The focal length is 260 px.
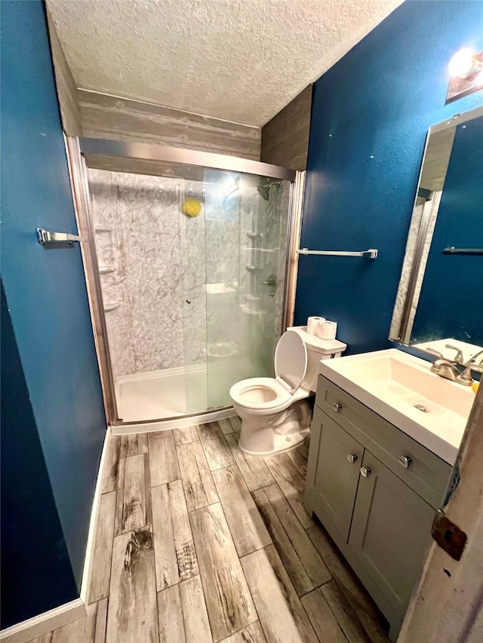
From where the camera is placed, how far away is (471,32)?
0.98 meters

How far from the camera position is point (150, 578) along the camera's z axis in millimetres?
1097

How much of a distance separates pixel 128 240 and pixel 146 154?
3.19 feet

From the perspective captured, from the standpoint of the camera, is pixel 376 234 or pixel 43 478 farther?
pixel 376 234

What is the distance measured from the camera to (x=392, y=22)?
1232 mm

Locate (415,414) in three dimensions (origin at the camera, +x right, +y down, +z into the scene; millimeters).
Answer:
(562, 303, 825)

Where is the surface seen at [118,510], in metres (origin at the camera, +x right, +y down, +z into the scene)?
(-0.66, 1.02, 1.38)

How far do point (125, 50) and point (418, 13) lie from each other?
151 cm

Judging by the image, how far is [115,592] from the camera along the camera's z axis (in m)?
1.05

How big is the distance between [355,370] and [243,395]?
92cm

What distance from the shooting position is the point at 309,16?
1.24 meters

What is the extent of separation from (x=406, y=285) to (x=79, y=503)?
1831mm

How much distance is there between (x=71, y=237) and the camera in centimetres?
117

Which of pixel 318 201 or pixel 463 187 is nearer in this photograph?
pixel 463 187

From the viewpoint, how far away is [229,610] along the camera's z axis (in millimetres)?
1009

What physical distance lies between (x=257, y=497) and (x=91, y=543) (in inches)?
33.1

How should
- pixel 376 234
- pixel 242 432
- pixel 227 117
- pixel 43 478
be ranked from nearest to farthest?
pixel 43 478
pixel 376 234
pixel 242 432
pixel 227 117

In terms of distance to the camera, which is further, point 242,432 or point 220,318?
point 220,318

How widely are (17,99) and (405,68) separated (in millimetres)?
1619

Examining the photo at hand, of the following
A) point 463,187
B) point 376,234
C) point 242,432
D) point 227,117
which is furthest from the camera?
point 227,117

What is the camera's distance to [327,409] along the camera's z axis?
46.5 inches

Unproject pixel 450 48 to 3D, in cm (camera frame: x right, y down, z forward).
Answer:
(86, -112, 105)

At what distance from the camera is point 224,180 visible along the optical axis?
1935mm
